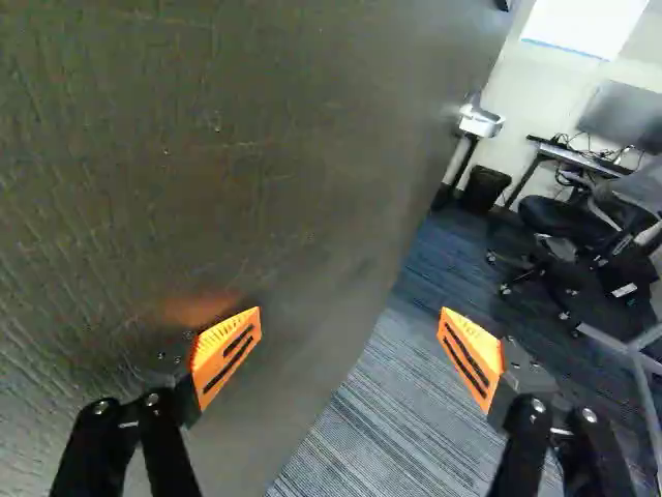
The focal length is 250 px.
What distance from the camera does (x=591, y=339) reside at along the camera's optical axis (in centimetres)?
146.4

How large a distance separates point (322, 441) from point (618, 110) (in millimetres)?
2832

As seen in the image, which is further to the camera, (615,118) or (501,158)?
(501,158)

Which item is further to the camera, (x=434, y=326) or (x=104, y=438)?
(x=434, y=326)

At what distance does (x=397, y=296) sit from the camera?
1.458m

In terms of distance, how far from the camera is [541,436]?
9.2 cm

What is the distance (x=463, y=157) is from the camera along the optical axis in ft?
8.064

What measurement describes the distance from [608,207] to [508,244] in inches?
33.68

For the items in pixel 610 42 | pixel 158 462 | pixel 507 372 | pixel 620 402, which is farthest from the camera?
pixel 610 42

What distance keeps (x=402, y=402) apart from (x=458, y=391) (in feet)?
0.909

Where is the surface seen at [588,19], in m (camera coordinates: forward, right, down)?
(1.747, 1.885, -1.813)

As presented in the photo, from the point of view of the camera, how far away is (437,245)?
1.963 metres

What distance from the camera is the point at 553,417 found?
101 millimetres

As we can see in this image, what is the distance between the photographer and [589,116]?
5.995 ft

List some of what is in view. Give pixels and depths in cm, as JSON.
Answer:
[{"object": "office chair", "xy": [579, 229], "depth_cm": 134.1}, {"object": "bin", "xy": [485, 188], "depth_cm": 240.1}, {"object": "desk", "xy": [582, 161], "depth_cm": 179.3}]

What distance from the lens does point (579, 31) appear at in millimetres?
1803

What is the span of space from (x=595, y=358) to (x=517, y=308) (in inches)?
17.52

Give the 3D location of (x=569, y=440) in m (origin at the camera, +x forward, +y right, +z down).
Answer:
(0.099, 0.095, 0.076)
